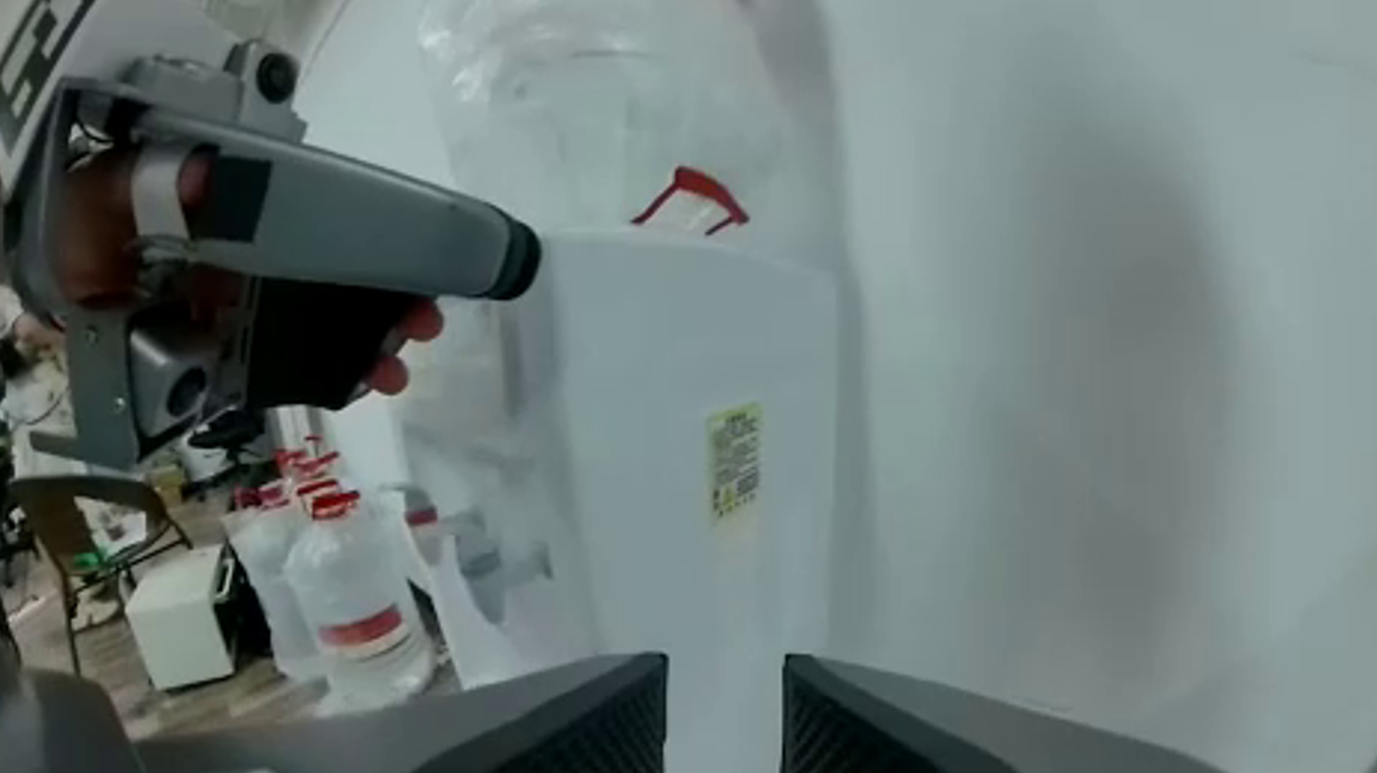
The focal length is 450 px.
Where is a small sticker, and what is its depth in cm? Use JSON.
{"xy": [733, 429], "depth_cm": 27.0}
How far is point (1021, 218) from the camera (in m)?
0.31
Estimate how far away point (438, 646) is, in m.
1.00
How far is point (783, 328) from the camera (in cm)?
30.0
